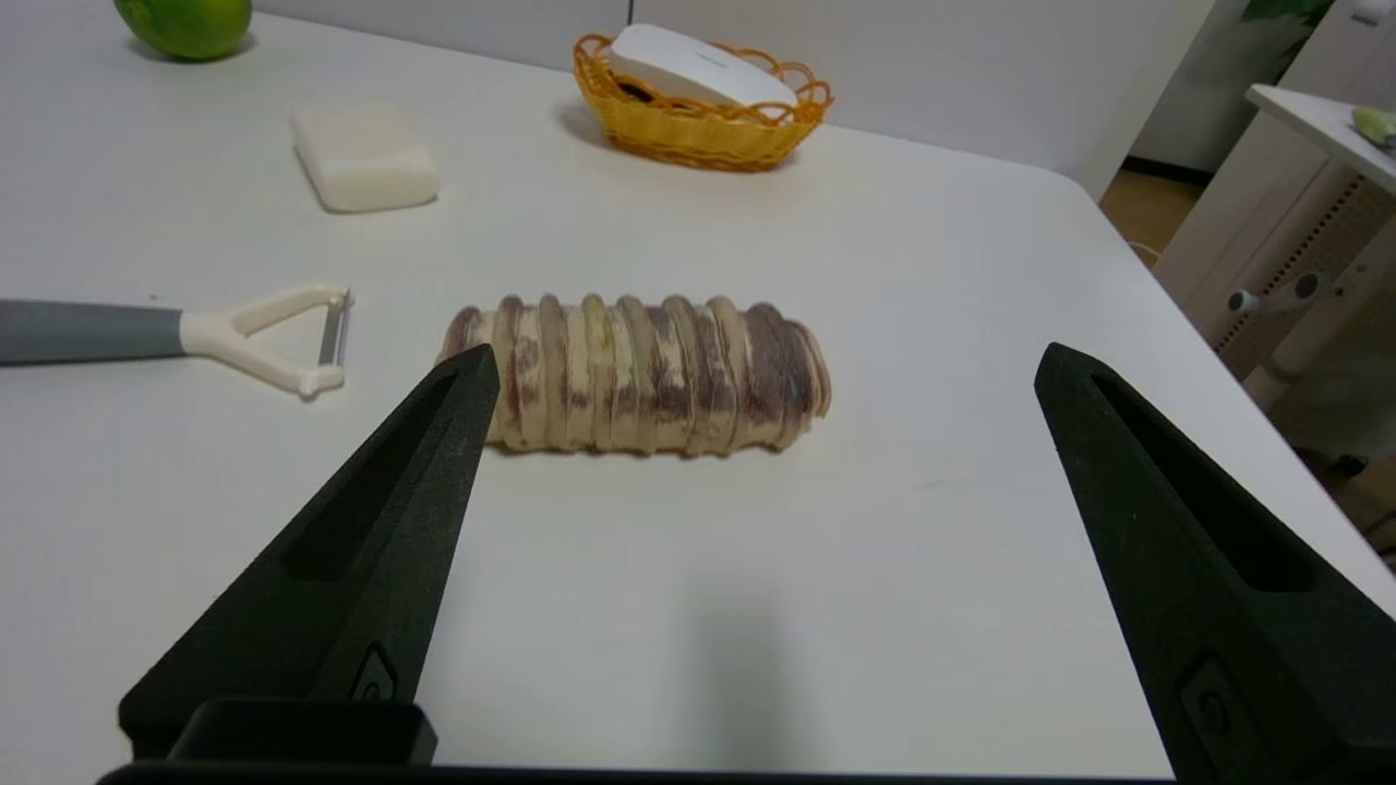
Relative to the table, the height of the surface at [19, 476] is 0.0 centimeters.
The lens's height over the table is 20.5 centimeters.
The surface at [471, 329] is 3.6 centimeters above the table.
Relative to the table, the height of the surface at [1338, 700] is 15.5 centimeters.
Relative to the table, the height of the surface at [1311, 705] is 15.4 centimeters.
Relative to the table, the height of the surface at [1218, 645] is 14.8 centimeters.
